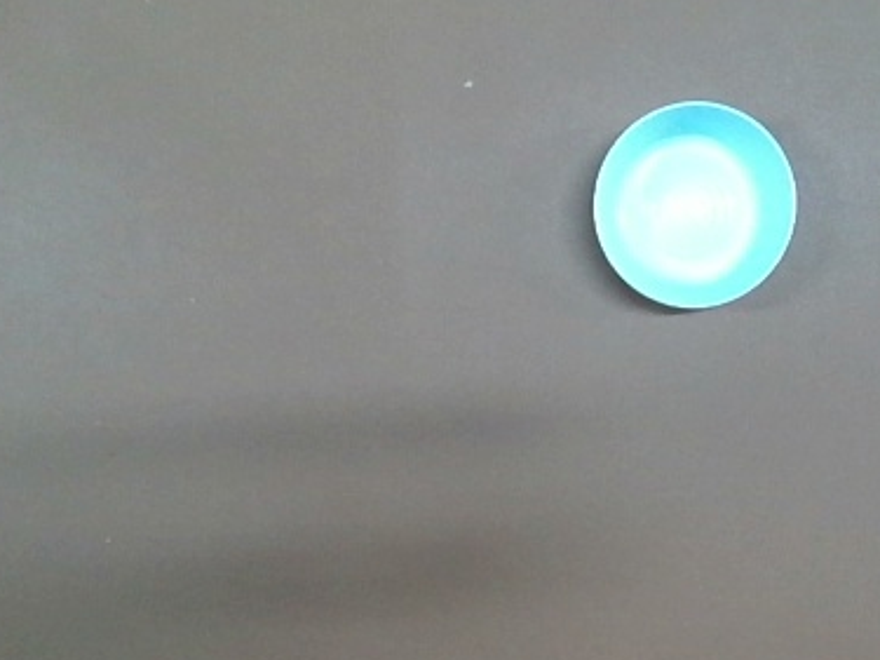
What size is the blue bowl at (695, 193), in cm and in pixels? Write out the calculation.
True span ≈ 12.5 cm
Edge pixels: (694, 102), (694, 308)
Span in the image = 308 - 102 = 206 px
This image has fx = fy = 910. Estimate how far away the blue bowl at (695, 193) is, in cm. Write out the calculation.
Depth = focal length · true span / span in the image = 910 · 12.5 / 206 = 55.2 cm
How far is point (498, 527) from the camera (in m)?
0.61
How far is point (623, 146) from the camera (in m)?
0.56
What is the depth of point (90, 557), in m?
0.62
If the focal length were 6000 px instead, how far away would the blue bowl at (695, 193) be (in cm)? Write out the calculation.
Depth = focal length · true span / span in the image = 6000 · 12.5 / 206 = 364.1 cm
